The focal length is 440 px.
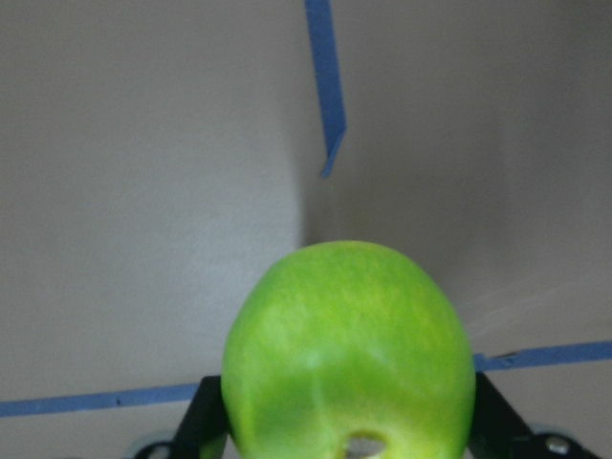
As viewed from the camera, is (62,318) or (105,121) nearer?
(105,121)

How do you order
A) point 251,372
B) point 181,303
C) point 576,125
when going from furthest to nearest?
point 181,303 → point 576,125 → point 251,372

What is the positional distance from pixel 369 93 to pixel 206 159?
75 mm

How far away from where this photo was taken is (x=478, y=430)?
0.132 m

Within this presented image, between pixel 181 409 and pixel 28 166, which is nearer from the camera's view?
pixel 28 166

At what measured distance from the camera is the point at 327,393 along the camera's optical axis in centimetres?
11.4

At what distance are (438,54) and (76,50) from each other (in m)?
0.149

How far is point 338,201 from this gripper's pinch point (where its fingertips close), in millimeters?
77

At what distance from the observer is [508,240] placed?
0.190 meters

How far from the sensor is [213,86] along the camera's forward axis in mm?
185

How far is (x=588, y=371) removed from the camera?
0.204m

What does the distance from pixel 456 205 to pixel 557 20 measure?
0.254ft

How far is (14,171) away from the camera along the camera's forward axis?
206 millimetres

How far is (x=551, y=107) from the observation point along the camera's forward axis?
173 mm

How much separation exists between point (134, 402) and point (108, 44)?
0.581 ft

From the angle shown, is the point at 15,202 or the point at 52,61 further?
the point at 15,202

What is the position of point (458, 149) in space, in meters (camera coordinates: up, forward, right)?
(0.033, 0.182, 0.061)

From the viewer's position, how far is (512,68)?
171 mm

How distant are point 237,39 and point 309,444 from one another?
149 millimetres

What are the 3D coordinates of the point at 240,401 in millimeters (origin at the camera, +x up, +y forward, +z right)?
(-48, 123, -19)

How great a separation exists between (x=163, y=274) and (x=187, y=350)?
0.136ft

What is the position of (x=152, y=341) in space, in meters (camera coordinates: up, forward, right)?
(-0.057, 0.224, -0.078)

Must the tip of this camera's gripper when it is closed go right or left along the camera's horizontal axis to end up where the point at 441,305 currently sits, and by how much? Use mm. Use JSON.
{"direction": "right", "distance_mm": 32}

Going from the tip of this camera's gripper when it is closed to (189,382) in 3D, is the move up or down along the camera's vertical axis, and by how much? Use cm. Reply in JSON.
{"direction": "down", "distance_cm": 2.1}

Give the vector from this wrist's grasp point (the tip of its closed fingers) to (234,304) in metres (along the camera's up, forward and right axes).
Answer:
(0.022, 0.053, -0.047)

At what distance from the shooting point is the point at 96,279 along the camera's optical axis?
8.57 inches

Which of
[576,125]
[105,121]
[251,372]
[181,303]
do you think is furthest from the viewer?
[181,303]
